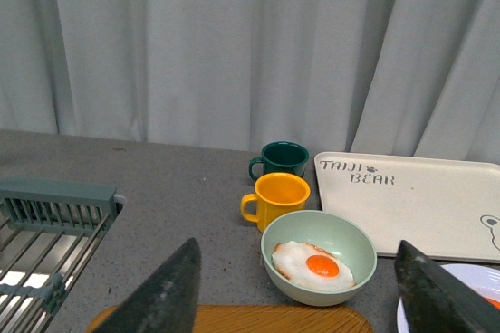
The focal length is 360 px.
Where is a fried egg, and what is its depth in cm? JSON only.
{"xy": [312, 267], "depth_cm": 43.5}
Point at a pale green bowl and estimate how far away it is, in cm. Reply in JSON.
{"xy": [323, 228], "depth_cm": 47.7}
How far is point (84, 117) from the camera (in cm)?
72.1
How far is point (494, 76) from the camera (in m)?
0.595
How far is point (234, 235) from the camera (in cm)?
51.8
